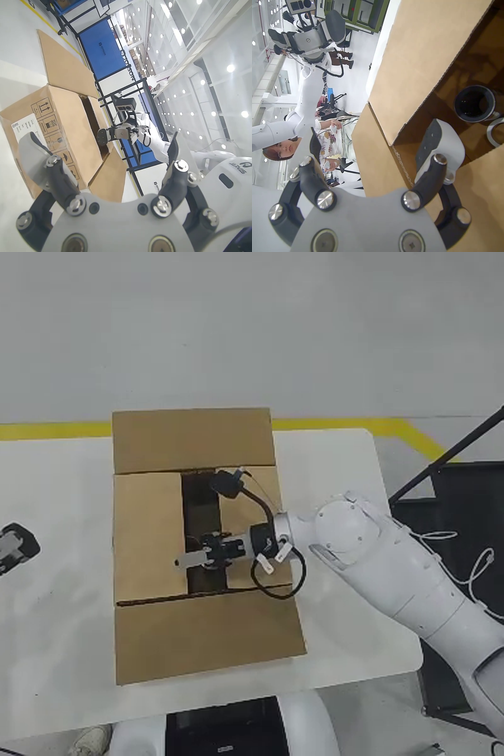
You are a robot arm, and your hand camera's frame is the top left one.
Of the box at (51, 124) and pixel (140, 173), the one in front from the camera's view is the box at (51, 124).
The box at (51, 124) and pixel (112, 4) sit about 12.1 feet from each other.
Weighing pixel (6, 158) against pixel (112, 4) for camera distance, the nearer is pixel (6, 158).
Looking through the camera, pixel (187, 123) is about 22.1 feet away.
